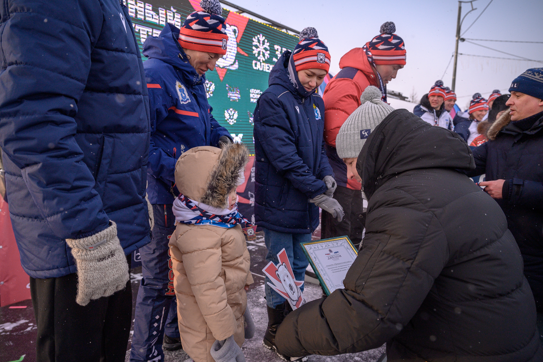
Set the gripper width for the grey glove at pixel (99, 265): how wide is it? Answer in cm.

14 centimetres

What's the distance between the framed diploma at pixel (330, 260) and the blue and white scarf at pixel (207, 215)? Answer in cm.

47 centimetres

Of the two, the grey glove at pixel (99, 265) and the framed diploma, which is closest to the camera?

The grey glove

